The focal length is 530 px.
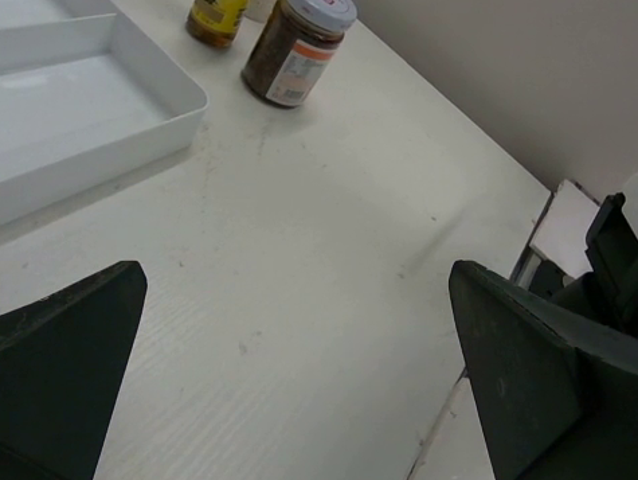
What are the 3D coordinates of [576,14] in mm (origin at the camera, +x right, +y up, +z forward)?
(287, 251, 569)

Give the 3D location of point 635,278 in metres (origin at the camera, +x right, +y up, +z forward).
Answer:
(0.197, -0.024, 0.327)

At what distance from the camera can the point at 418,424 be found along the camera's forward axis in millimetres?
326

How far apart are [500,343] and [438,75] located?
626 mm

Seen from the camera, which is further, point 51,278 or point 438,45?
point 438,45

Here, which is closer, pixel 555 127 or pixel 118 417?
pixel 118 417

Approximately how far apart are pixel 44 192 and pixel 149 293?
77 mm

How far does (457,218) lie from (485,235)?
3.3 cm

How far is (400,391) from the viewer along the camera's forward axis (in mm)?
334

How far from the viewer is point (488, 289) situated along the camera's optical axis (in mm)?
120

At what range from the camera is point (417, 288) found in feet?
1.316

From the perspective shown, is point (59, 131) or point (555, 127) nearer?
point (59, 131)

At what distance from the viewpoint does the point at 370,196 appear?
44.2 centimetres

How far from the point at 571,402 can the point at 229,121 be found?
36.2 centimetres

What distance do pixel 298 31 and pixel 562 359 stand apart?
364mm

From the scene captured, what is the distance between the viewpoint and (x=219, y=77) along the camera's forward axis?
0.435m

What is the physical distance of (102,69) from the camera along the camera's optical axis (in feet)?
1.202

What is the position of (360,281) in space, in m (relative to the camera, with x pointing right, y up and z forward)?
(0.030, -0.029, 0.375)

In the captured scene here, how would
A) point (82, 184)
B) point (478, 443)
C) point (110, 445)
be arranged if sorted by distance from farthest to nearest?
point (478, 443) > point (82, 184) > point (110, 445)

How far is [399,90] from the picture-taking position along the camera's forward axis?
0.588 meters

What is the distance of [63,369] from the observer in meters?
0.105

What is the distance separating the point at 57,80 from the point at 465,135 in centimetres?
43.8

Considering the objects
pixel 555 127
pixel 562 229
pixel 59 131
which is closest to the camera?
pixel 59 131
